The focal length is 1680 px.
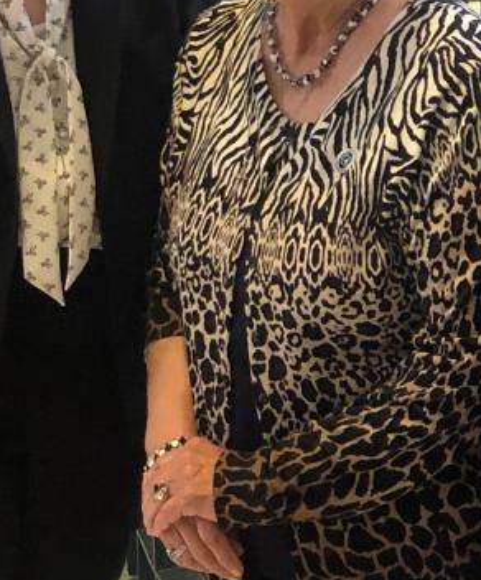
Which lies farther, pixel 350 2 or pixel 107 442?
pixel 107 442

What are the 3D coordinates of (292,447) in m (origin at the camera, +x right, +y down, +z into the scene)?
(0.06, 0.17, 1.85)

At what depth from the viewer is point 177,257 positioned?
2.03 metres

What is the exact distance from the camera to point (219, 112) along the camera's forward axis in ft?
6.62

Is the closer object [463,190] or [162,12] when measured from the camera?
[463,190]

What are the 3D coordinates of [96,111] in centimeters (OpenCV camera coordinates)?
(-19, -23, 219)

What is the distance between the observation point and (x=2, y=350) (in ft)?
7.43

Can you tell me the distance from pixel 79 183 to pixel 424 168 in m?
0.60

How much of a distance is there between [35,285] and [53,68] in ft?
0.94

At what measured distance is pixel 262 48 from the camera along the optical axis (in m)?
1.99

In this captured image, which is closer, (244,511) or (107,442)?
(244,511)

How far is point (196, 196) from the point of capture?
6.55 feet

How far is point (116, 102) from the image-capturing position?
2.19 metres

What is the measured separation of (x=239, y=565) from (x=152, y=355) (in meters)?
0.30

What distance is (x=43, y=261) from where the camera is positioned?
86.6 inches

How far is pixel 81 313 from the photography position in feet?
7.38

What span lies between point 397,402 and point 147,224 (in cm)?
56

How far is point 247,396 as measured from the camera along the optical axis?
193 centimetres

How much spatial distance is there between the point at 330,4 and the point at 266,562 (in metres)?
0.66

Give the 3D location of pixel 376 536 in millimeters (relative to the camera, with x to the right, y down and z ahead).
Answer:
(153, 277, 1901)

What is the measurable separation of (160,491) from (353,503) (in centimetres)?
27
